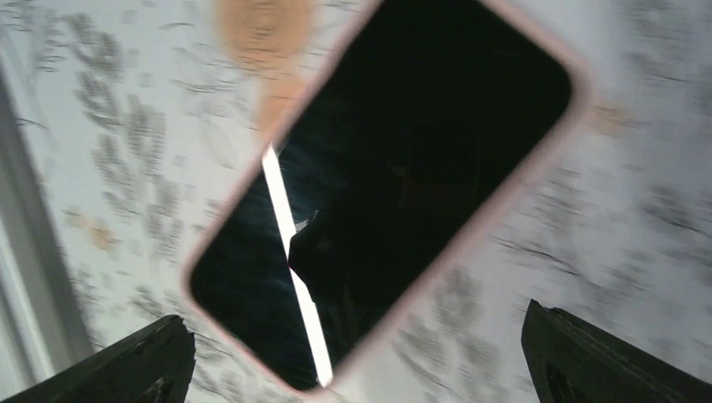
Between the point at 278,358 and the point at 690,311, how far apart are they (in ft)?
0.50

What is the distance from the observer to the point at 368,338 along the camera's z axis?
5.61 inches

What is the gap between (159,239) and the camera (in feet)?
0.50

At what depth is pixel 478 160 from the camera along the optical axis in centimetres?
12.5

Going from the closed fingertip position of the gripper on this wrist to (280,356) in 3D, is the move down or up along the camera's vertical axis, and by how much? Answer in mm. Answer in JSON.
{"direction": "down", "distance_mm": 30}

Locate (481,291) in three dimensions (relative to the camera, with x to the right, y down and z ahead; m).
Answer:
(0.045, 0.032, 0.132)

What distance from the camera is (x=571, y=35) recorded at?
114 mm

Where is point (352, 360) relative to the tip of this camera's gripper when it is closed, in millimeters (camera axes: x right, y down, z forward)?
(-4, 29, 50)

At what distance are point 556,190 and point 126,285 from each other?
180 mm

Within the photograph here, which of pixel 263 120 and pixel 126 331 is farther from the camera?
pixel 126 331

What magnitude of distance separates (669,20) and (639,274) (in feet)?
0.26

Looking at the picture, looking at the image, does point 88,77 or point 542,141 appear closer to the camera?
point 542,141

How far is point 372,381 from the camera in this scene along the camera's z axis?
145 millimetres

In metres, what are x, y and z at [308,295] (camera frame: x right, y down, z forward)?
(-0.020, 0.036, 0.144)

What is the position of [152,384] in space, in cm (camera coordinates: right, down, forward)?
(-4.6, 4.0, 8.0)

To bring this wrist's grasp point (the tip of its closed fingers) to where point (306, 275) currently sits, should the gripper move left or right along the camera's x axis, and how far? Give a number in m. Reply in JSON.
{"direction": "left", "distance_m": 0.022}

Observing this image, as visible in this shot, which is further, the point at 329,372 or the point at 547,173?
the point at 329,372

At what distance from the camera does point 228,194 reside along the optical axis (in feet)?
0.47

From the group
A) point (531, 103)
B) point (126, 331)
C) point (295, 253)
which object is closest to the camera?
point (531, 103)

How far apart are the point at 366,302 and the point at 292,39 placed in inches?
4.03

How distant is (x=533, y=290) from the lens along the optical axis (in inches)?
5.05

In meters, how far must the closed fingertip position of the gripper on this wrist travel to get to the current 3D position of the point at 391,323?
0.05

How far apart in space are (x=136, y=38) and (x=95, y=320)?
127 millimetres

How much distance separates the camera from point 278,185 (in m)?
0.14

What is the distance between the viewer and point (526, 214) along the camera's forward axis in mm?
125

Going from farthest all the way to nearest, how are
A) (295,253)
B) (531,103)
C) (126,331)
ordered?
(126,331)
(295,253)
(531,103)

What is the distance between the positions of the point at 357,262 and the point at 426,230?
2.9 centimetres
